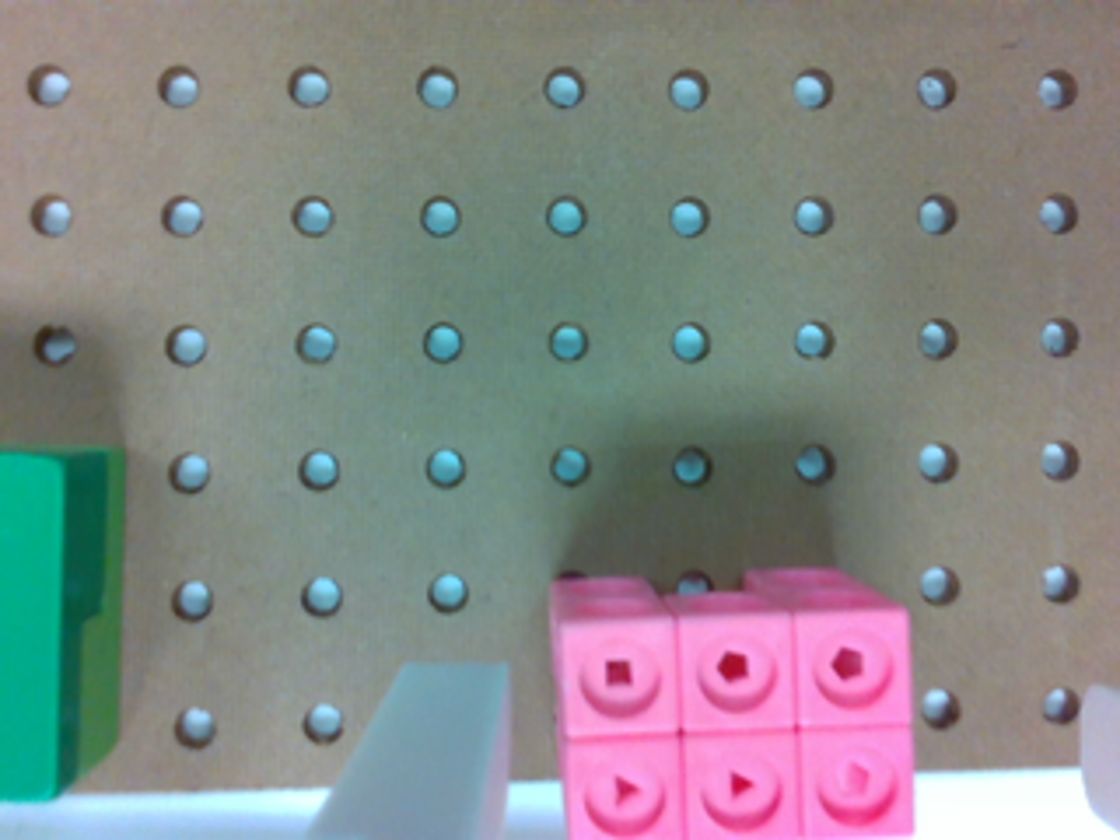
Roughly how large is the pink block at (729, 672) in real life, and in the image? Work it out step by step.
Physical size ≈ 2.5 cm
Edges: (729, 593), (729, 729)
Size in the image = 729 - 593 = 136 px
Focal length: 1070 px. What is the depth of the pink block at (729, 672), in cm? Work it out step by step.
Depth = focal length * physical size / size in the image = 1070 * 2.5 / 136 = 19.7 cm
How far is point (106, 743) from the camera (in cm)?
20.8
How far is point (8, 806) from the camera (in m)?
0.216
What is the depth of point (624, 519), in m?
0.218
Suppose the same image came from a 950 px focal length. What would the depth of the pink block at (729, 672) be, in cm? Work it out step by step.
Depth = focal length * physical size / size in the image = 950 * 2.5 / 136 = 17.5 cm
